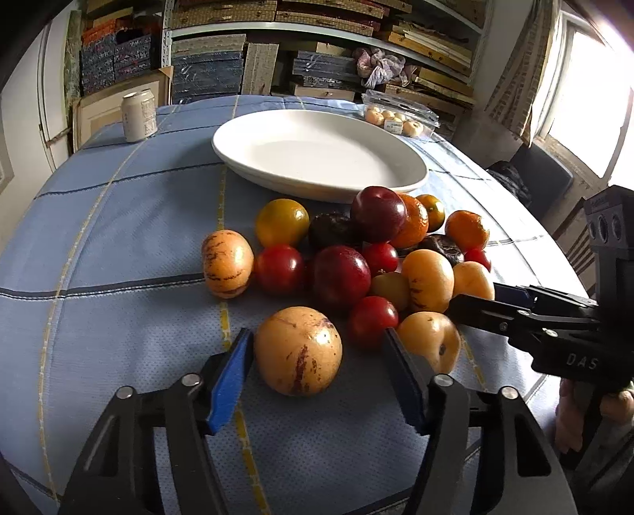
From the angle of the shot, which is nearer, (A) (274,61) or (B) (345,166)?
(B) (345,166)

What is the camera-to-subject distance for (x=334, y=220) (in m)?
0.173

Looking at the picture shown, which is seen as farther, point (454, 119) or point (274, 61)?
point (454, 119)

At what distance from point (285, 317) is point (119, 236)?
0.176m

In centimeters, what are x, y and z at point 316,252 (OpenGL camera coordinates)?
(-0.2, 1.3, -17.5)

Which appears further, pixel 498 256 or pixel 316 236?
pixel 498 256

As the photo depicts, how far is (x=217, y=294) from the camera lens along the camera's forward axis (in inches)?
5.18

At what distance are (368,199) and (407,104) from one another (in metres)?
0.459

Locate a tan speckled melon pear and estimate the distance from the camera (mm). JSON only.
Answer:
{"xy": [298, 351], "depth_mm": 99}

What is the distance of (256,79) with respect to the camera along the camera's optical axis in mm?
987

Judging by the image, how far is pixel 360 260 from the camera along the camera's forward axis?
14.0 centimetres

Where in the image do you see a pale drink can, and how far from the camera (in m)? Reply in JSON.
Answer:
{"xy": [139, 115], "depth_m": 0.254}

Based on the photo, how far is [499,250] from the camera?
0.784ft

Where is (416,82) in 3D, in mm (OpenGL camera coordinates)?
(567, 1086, -1016)

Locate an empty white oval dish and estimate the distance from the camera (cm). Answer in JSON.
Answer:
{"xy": [277, 131], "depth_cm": 30.9}

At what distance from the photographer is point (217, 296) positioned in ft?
0.478

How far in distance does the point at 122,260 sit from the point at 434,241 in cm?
25.6

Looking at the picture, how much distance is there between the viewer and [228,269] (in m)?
0.125

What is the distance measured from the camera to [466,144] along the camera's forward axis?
4.363 feet

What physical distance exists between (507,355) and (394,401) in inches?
4.58
